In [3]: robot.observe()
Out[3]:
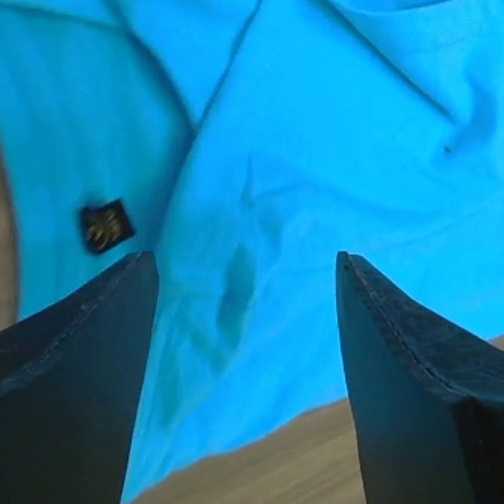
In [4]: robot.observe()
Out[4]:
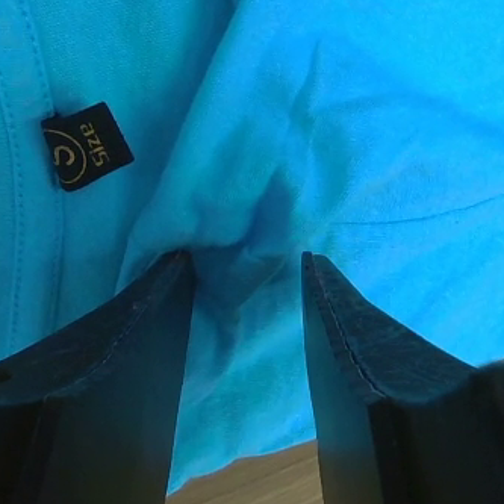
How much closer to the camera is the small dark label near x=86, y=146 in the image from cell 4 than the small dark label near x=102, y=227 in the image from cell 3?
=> 76mm
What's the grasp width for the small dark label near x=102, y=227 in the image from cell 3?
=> 17mm
